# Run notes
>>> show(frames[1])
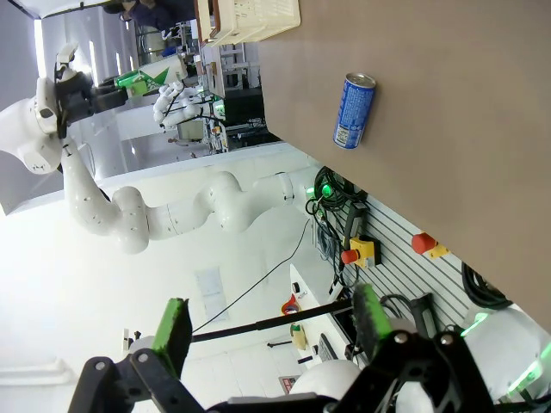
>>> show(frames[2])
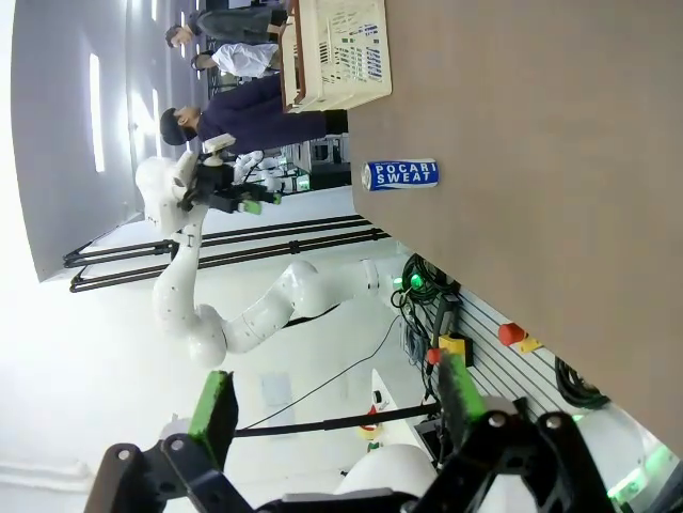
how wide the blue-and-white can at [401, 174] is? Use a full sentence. Width-wise, the blue-and-white can at [401, 174] comes in at 4.8 centimeters.
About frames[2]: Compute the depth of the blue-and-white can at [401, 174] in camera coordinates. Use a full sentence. The estimated depth of the blue-and-white can at [401, 174] from the camera is 64.7 centimeters.
